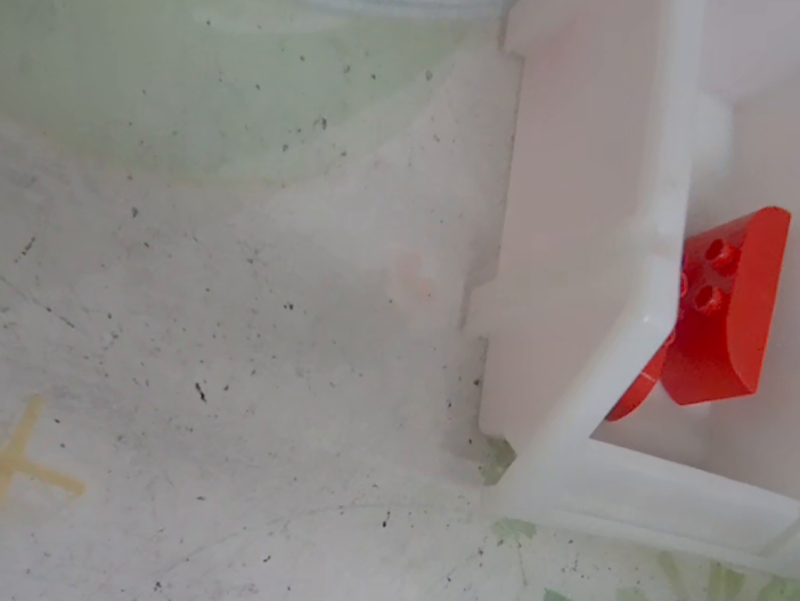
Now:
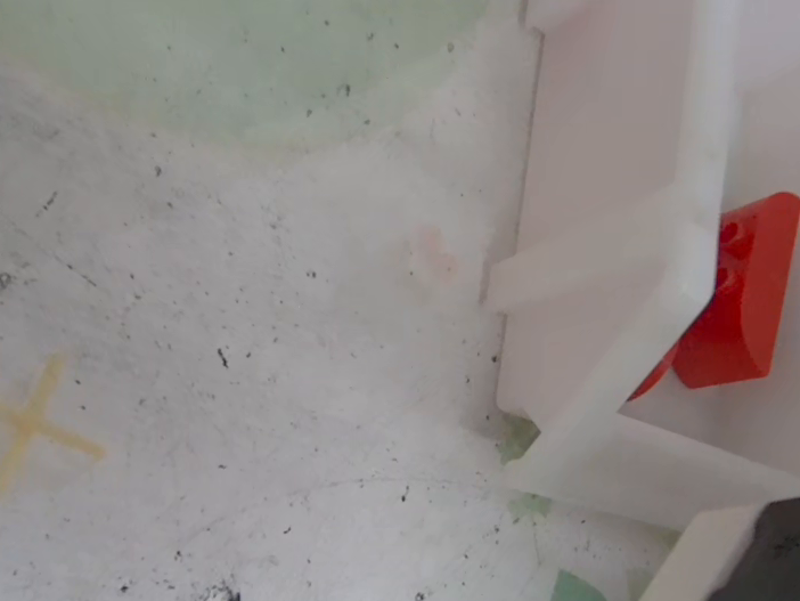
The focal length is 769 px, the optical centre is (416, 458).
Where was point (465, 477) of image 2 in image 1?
[448, 500]
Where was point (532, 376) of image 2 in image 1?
[509, 402]
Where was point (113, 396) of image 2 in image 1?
[92, 433]
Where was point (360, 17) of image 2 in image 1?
[336, 51]
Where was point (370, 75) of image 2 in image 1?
[347, 107]
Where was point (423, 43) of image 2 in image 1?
[400, 73]
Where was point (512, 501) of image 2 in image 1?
[495, 523]
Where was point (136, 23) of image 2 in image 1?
[111, 69]
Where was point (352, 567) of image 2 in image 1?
[333, 593]
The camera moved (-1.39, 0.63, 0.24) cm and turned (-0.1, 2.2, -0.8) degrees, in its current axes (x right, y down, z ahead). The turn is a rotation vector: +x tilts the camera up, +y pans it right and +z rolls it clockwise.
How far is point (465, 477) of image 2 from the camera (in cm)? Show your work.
In image 1: (448, 500)
Lens distortion: small
With the camera's turn undone = (448, 500) rotated by (0.1, -2.2, 0.8) degrees = (418, 499)
Shift in x = 418 − 465 = -47 px
Pixels from centre = 418 − 416 = 2 px
Depth = (focal length × move right − pixels from centre × move ahead) / shift = (769 × (-1.39) − 2 × 0.24) / (-47) = (-1068.91 − 0.48) / (-47) = -1069.39 / (-47) = 22.8 cm
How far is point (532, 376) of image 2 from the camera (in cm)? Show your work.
In image 1: (509, 402)
Lens distortion: small
With the camera's turn undone = (509, 402) rotated by (0.1, -2.2, 0.8) degrees = (480, 402)
Shift in x = 480 − 532 = -52 px
Pixels from centre = 480 − 416 = 64 px
Depth = (focal length × move right − pixels from centre × move ahead) / shift = (769 × (-1.39) − 64 × 0.24) / (-52) = (-1068.91 − 15.36) / (-52) = -1084.27 / (-52) = 20.9 cm
